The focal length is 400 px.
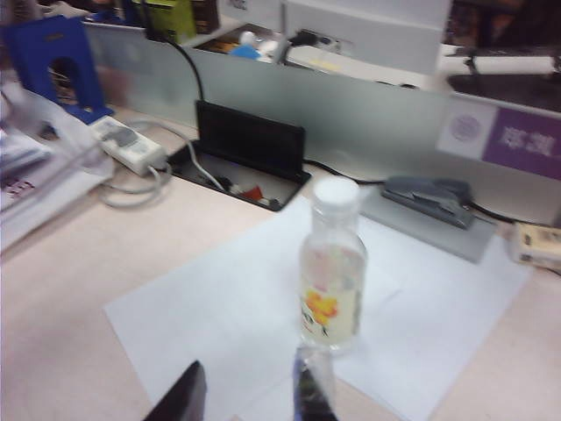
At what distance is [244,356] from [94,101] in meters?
0.70

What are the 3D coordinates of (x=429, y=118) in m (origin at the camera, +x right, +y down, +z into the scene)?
(0.199, -0.125, 0.552)

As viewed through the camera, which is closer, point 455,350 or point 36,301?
point 455,350

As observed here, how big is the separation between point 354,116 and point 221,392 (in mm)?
429

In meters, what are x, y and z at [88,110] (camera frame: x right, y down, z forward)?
(-0.431, -0.217, 0.877)

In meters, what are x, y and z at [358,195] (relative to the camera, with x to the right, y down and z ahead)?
(0.058, -0.011, 0.317)

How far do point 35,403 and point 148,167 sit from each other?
381mm

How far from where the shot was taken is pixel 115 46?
2.625ft

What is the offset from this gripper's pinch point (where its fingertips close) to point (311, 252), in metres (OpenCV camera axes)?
(0.032, 0.001, 0.257)

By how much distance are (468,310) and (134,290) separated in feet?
1.32

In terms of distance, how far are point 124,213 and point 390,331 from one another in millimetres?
426

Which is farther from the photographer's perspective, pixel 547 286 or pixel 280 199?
pixel 280 199

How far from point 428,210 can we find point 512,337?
8.01 inches

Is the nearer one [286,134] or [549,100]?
[286,134]

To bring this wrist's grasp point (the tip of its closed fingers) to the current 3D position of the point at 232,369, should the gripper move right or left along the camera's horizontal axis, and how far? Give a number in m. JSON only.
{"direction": "left", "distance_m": 0.046}

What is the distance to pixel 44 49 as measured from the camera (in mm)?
749

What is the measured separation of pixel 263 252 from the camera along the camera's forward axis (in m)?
0.55

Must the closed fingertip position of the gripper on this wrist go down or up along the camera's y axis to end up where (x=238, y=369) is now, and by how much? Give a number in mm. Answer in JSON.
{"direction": "down", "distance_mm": 131}

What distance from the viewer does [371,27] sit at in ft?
2.15

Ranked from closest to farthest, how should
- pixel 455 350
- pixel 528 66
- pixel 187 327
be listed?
1. pixel 455 350
2. pixel 187 327
3. pixel 528 66

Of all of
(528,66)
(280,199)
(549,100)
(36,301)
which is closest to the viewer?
(36,301)

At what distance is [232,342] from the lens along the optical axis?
44.3cm

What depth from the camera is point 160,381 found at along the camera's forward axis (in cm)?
41.1

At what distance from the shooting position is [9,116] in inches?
30.21

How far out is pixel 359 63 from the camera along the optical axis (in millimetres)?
730

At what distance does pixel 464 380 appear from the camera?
40.1 centimetres

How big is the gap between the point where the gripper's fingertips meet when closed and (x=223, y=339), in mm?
371
